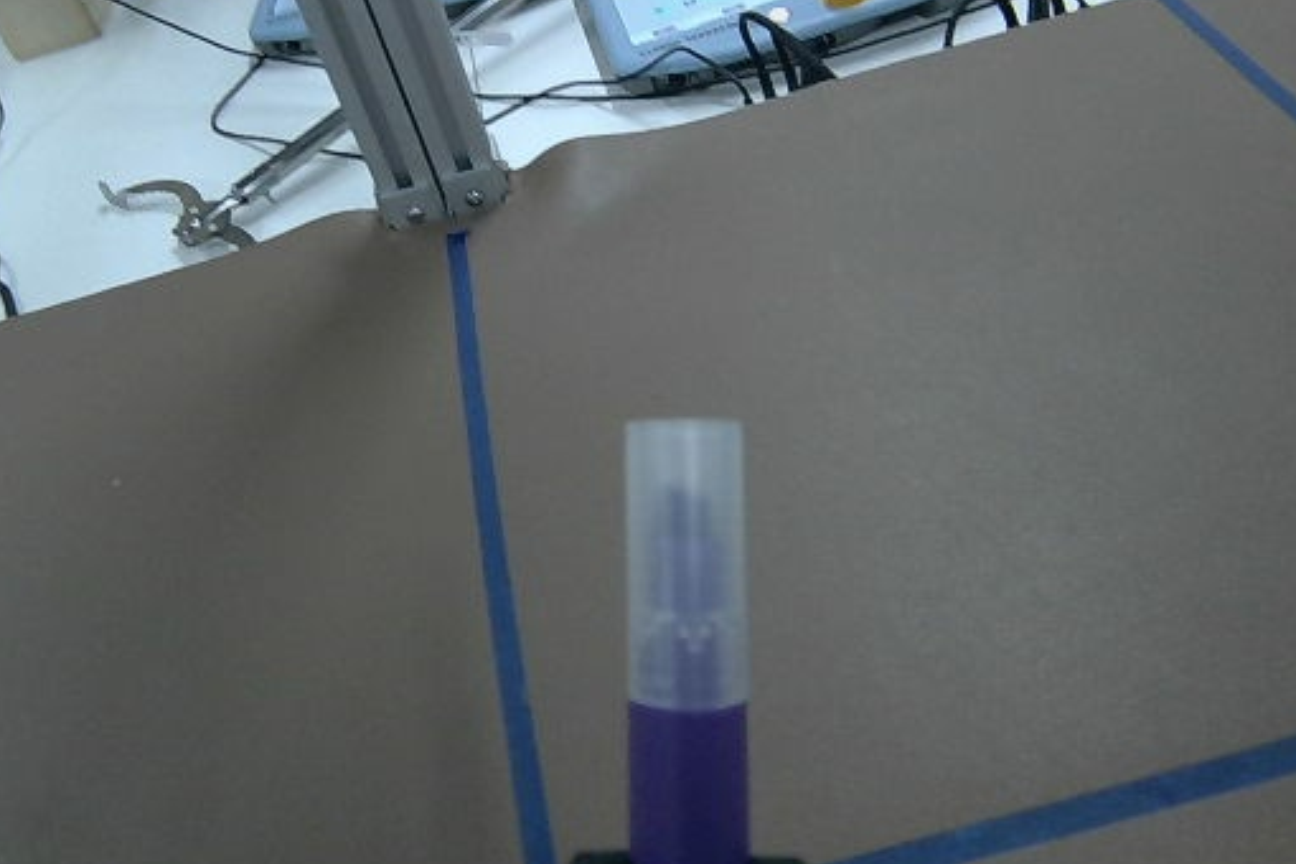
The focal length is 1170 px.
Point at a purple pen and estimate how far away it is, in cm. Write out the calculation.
Location: (682, 463)
Edge pixels: (630, 661), (744, 660)
Span in pixels = √((744 - 630)² + (661 - 660)²) = 114 px
Real span ≈ 1.4 cm
Distance = focal length × real span / span in pixels = 1170 × 1.4 / 114 = 14.4 cm
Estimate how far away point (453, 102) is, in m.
0.59
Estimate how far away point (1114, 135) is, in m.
0.56
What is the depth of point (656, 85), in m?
0.86
